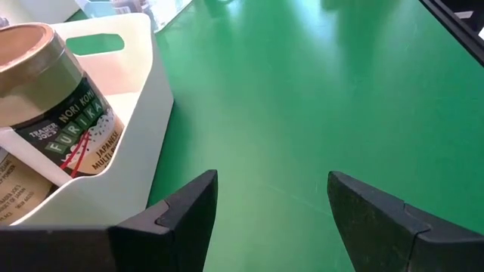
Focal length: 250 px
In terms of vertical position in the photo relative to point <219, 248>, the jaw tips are further up.
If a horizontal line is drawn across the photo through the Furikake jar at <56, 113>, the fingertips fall below it.
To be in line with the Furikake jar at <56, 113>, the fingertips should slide 10 centimeters to the left.
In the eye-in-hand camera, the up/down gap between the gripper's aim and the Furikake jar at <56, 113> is 3 centimeters up.
